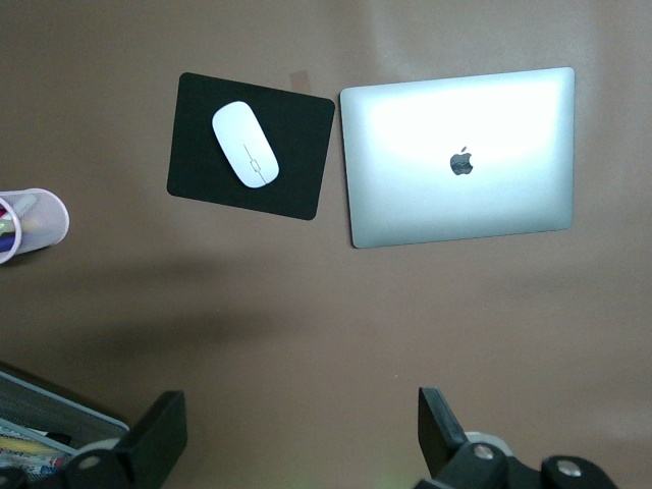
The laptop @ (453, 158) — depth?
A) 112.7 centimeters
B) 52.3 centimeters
B)

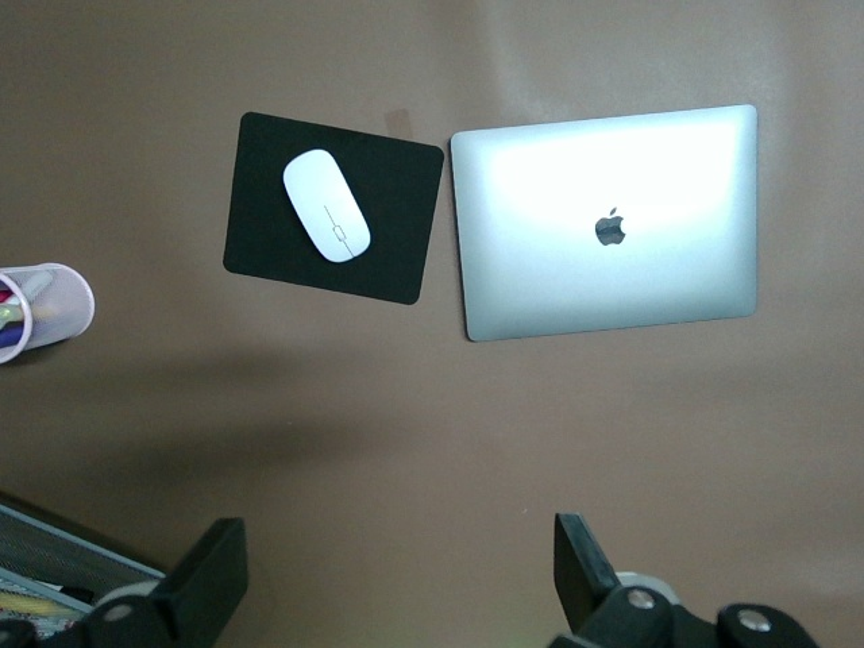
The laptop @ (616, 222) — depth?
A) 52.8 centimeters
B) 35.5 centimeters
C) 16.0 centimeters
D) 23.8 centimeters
A)

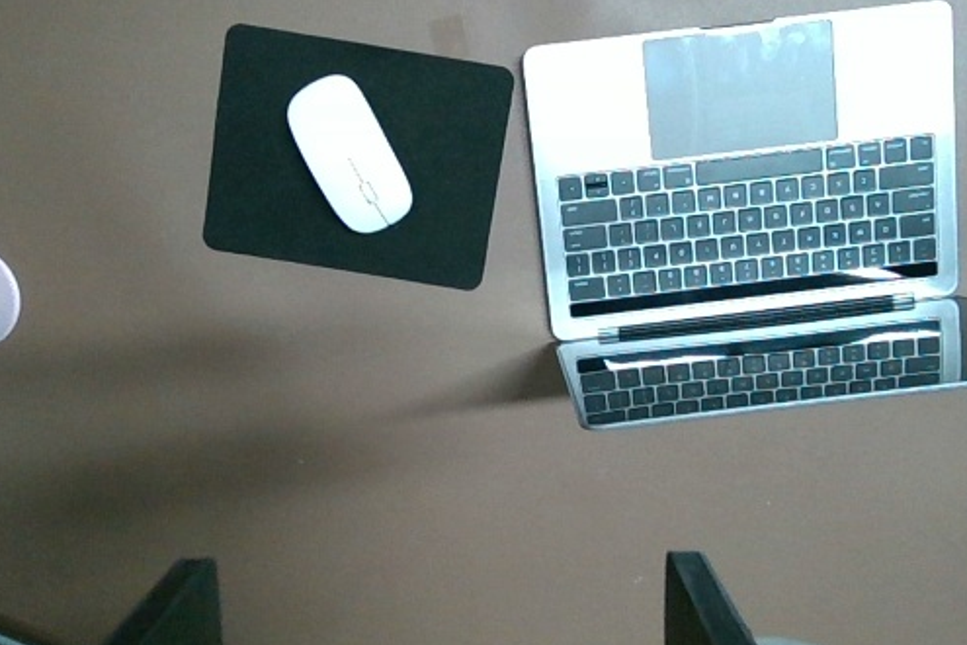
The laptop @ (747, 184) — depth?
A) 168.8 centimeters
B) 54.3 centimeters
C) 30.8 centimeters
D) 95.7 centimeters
B)

